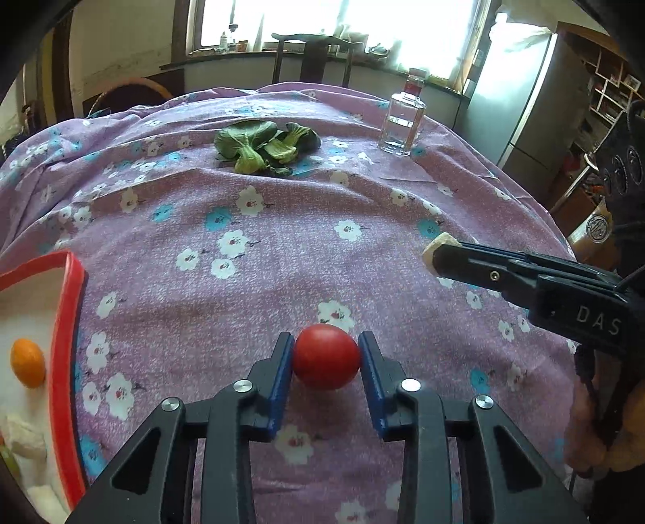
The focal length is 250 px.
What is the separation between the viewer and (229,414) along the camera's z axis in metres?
0.063

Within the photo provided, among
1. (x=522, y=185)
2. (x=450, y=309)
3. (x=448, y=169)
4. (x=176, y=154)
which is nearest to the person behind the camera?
(x=450, y=309)

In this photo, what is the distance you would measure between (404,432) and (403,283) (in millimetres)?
125

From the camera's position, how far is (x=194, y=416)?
0.210 feet

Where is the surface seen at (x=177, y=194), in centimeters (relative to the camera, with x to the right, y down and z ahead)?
(-13.7, -7.5, 19.0)

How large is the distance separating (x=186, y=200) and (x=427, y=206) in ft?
0.738

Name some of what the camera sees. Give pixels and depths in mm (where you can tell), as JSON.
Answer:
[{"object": "chair", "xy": [313, 57]}, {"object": "red-rimmed white tray", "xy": [67, 315]}, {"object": "red tomato", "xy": [325, 356], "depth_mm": 103}, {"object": "red cap", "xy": [414, 83], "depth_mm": 250}]

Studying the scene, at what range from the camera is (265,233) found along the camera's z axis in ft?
0.603

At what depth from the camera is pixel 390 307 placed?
163 mm

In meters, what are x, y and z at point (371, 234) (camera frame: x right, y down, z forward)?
(0.038, -0.035, 0.203)

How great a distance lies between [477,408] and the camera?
0.203 feet

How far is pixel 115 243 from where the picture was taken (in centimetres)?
15.2

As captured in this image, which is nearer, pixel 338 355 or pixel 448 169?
pixel 338 355

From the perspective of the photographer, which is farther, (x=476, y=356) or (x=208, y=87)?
(x=208, y=87)

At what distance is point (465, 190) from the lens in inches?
10.97

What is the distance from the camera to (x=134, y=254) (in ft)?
0.494

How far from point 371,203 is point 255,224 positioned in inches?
4.21

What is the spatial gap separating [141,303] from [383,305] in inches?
6.39
